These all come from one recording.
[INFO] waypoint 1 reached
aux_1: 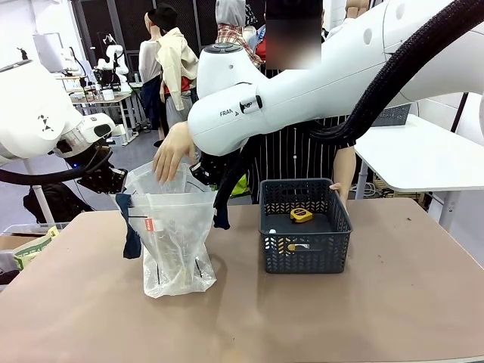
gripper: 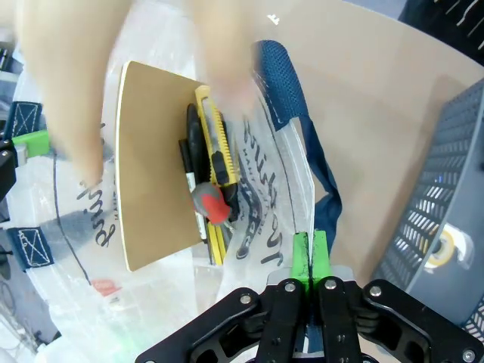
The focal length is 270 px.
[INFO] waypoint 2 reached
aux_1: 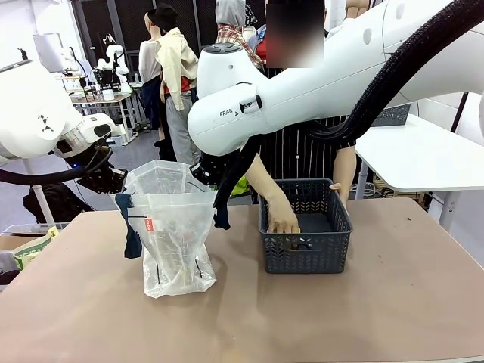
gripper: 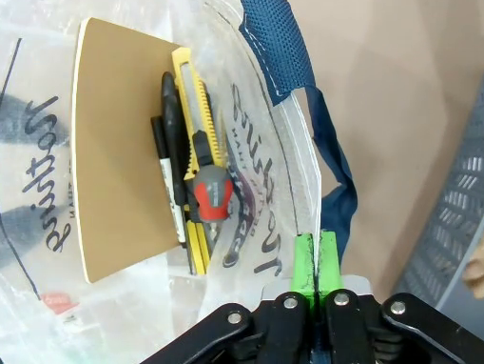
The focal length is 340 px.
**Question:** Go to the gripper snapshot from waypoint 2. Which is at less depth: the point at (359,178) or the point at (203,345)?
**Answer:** That's the point at (203,345).

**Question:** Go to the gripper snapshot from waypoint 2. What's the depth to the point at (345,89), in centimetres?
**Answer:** I'd say 36.4 centimetres.

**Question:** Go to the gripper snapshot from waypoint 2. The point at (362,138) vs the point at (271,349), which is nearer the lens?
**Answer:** The point at (271,349) is the nearer one.

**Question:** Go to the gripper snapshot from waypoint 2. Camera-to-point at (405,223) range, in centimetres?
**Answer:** I'd say 37.7 centimetres.

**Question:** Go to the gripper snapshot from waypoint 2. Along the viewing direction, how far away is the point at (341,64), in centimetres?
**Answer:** 36.1 centimetres.

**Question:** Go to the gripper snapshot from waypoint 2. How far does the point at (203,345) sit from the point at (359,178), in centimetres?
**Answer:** Roughly 32.4 centimetres.

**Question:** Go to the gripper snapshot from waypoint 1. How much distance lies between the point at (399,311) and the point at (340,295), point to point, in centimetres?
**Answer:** About 2.3 centimetres.

